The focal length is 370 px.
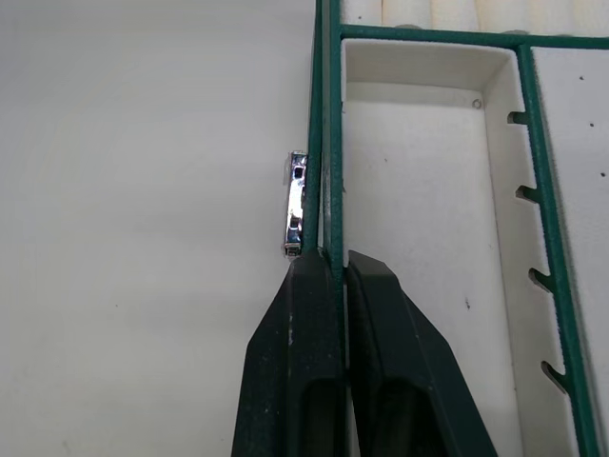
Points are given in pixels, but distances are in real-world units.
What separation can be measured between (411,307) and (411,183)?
0.058 metres

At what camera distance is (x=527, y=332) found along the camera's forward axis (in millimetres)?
101

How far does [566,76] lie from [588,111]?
13mm

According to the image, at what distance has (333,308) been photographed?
0.220ft

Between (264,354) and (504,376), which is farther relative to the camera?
(504,376)

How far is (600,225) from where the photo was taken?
9.9cm

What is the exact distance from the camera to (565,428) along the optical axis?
3.37 inches

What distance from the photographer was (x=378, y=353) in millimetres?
61

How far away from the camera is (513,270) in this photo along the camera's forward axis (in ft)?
0.357

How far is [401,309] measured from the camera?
6.9 centimetres

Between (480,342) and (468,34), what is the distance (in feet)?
0.313

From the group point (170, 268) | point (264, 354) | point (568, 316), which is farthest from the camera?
point (170, 268)

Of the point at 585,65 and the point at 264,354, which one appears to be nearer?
the point at 264,354

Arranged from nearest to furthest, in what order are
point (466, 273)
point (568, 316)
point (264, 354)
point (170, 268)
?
point (264, 354) → point (568, 316) → point (466, 273) → point (170, 268)

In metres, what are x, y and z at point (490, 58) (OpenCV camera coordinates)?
(0.061, -0.055, 0.121)

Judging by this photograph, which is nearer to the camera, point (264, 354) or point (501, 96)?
point (264, 354)

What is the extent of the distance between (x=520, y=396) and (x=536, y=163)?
0.066 metres

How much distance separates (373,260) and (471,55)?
0.271ft

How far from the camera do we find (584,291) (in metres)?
0.092

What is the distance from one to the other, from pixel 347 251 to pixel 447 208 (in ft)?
0.161

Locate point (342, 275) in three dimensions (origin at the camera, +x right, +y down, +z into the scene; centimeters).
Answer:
(0.8, 1.1, 8.3)

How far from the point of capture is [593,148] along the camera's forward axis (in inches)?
4.24

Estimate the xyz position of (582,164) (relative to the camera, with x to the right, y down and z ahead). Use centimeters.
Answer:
(8.0, -1.8, 10.5)
